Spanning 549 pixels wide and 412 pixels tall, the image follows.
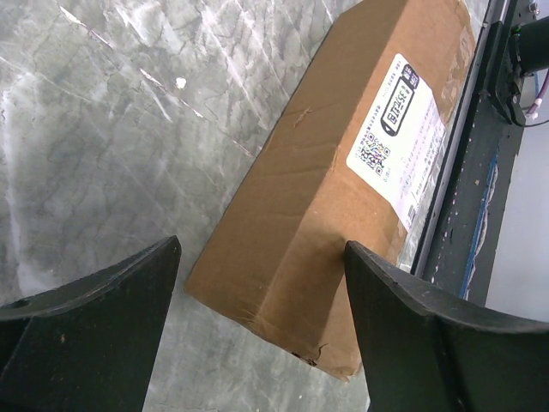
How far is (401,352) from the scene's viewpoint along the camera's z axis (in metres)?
0.083

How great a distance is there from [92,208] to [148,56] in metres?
0.084

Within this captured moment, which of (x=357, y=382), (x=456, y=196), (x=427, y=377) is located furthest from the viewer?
(x=456, y=196)

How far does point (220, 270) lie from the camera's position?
6.42 inches

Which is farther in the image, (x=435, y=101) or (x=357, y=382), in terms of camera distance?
(x=357, y=382)

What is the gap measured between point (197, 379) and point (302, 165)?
13.3cm

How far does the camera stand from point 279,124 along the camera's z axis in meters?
0.218

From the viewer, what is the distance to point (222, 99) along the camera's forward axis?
200mm

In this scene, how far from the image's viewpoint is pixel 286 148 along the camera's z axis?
0.188m

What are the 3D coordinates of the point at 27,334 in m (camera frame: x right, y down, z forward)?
(-0.044, 0.022, 0.059)

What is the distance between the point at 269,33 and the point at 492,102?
0.339 m

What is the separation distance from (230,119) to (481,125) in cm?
34.3

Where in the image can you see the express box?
(326, 172)

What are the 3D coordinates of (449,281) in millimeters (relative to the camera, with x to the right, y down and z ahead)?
(185, 77, 351)

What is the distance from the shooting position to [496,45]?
1.400ft

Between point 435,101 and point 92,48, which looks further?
point 435,101

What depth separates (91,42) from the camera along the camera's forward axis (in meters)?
0.159

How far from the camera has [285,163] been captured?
178 mm
